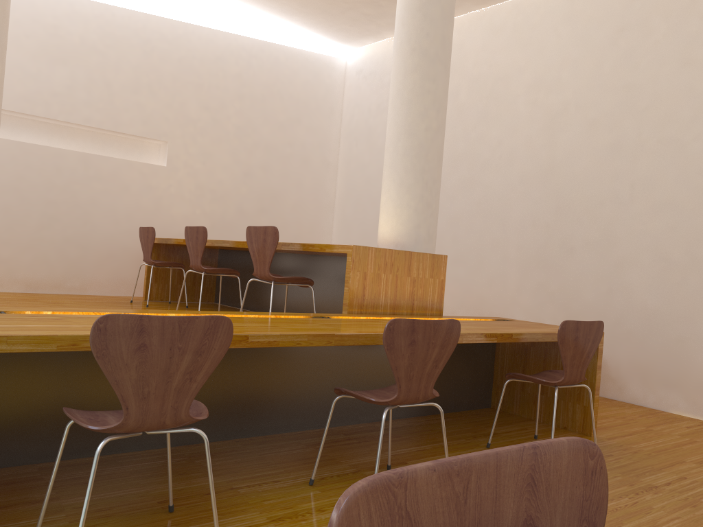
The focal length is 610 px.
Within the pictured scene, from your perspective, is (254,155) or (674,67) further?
(254,155)

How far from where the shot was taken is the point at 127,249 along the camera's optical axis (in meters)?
6.19

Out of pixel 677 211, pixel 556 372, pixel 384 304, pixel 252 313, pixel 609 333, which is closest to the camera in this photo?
pixel 252 313

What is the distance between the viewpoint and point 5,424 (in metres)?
2.29

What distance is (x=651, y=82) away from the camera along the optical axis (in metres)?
4.68

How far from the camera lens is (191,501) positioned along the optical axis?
2.12 meters

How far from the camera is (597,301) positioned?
16.1 feet

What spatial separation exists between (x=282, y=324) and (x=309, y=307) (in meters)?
2.41

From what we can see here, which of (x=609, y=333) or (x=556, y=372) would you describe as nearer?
(x=556, y=372)

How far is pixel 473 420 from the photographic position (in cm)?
367

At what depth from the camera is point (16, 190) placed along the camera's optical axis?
556cm

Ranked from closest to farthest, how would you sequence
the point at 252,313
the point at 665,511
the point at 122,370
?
the point at 122,370 → the point at 665,511 → the point at 252,313

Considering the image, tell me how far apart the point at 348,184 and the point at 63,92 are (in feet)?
10.9

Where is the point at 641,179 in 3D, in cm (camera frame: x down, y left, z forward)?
(-65, -223, 469)

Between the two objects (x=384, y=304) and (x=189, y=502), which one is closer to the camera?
(x=189, y=502)

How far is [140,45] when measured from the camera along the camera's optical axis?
6.18 metres

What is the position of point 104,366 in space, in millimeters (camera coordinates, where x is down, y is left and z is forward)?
(260, 622, 1534)

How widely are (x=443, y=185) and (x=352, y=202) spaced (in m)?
1.51

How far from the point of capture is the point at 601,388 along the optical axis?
4.82 meters

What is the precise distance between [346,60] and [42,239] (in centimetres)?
424

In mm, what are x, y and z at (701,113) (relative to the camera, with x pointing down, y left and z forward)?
(-1078, -2518, 4373)

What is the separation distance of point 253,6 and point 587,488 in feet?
22.4

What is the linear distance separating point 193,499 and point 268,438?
32.0 inches
